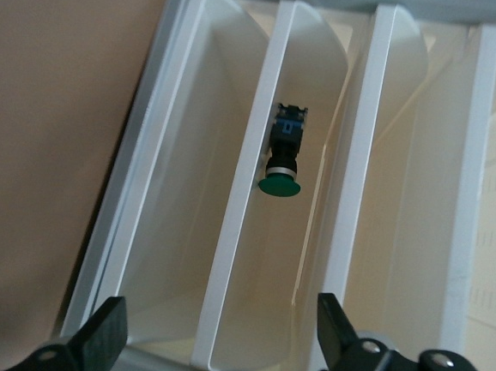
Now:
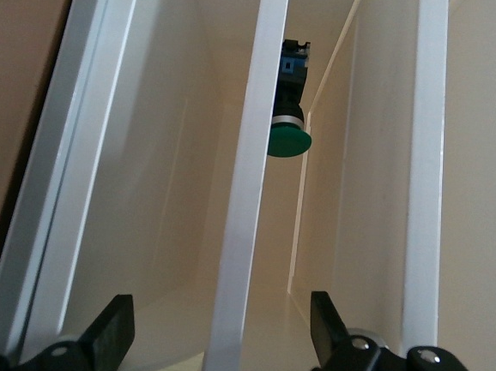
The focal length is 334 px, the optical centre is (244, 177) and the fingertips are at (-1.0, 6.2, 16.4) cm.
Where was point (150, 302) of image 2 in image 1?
[174, 296]
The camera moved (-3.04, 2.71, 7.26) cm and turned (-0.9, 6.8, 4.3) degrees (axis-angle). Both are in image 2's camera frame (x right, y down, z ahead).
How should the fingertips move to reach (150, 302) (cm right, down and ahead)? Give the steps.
In image 1: (174, 296)
Lens distortion: small
With the camera's turn undone = (174, 296) rotated by (0.9, -6.8, -4.3) degrees = (141, 300)
Shift in x = 141 − 150 = -9 px, too small to triangulate
Depth ≈ 25.3 cm
Right of the camera ≈ -7.2 cm
Down from the camera ≈ 9.6 cm
From the fingertips = (right, down, depth) − fingertips = (-7.2, 9.6, 25.3) − (-1.0, 6.2, 16.4) = (-6.2, 3.4, 8.9) cm
Between the fingers? no
